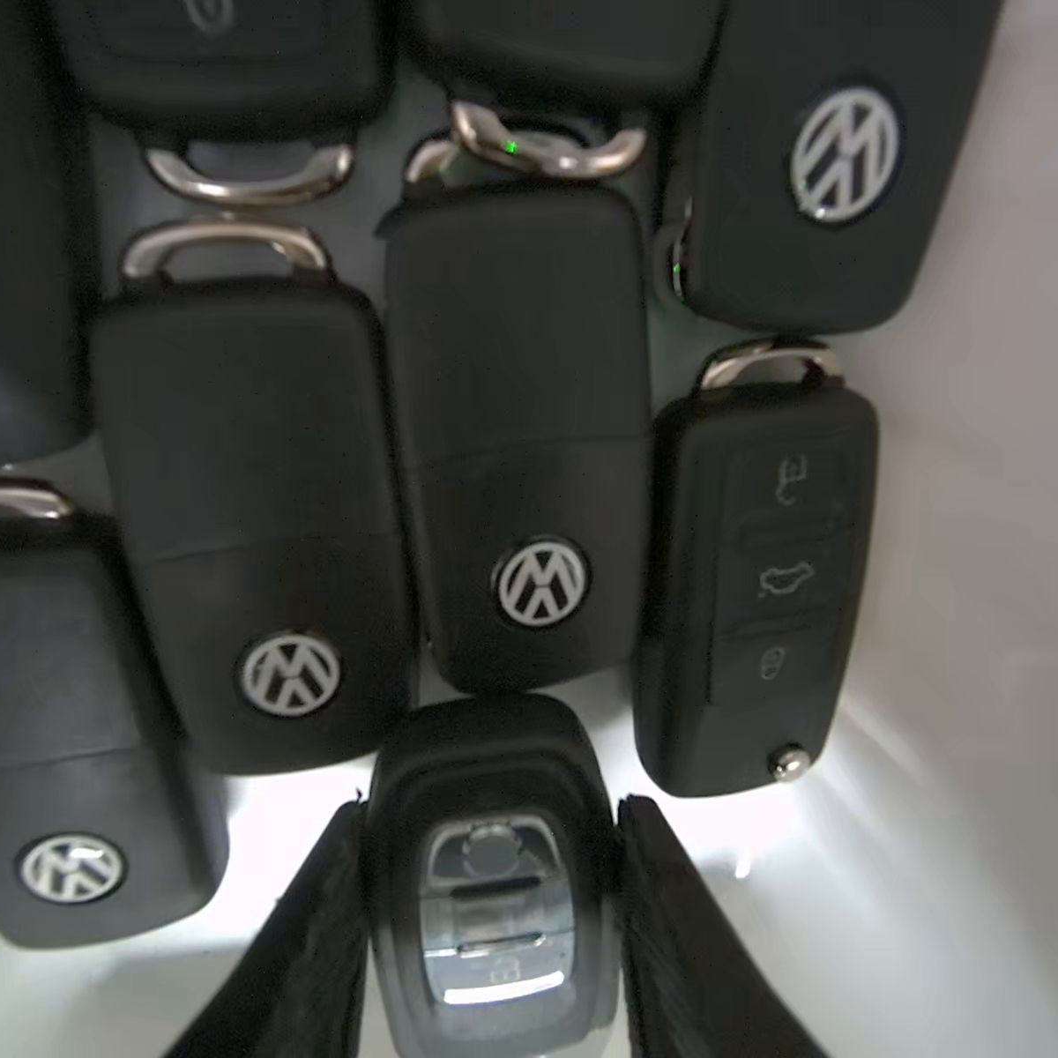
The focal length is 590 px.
(1) Checking: how far is the button-side flip key at (764, 587) from the key at (247, 512)?
Solution: 6.9 centimetres.
(2) what is distance of the button-side flip key to the camera
Solution: 8.3 centimetres.
(3) What gripper opening do I need for the key?
Solution: 3.1 centimetres.
(4) Need to know how long the key is before moving on.
Solution: 5.8 centimetres.
(5) How far into the scene is the key, counting from the camera?
Solution: 6.8 centimetres.
